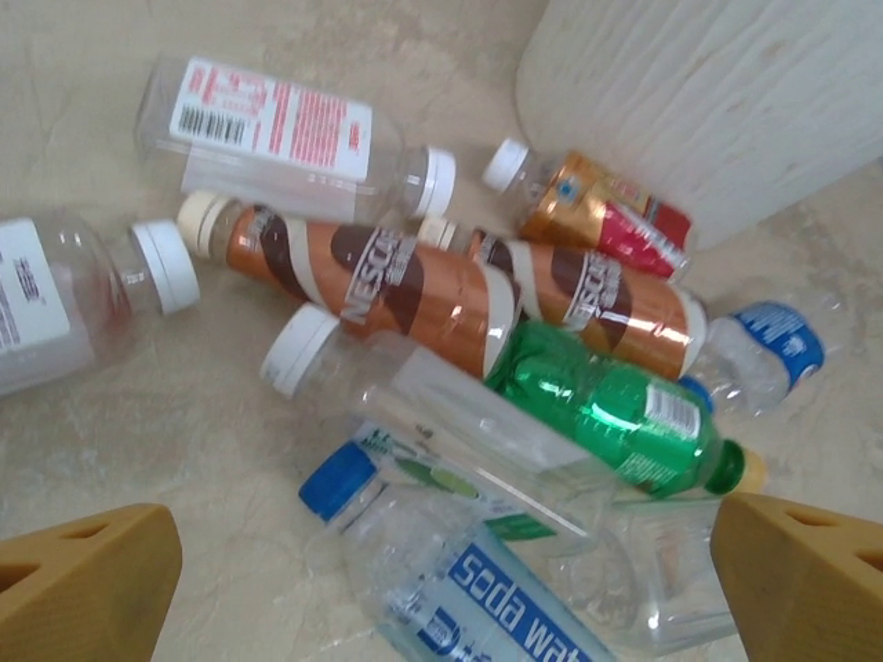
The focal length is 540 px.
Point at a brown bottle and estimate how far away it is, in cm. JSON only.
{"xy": [378, 279], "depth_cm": 23.9}
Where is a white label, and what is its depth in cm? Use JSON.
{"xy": [32, 309], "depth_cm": 20.0}
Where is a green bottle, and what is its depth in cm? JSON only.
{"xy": [627, 414], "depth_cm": 25.4}
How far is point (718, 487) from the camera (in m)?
0.284
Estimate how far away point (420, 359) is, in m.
0.228
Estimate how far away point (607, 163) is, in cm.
33.9
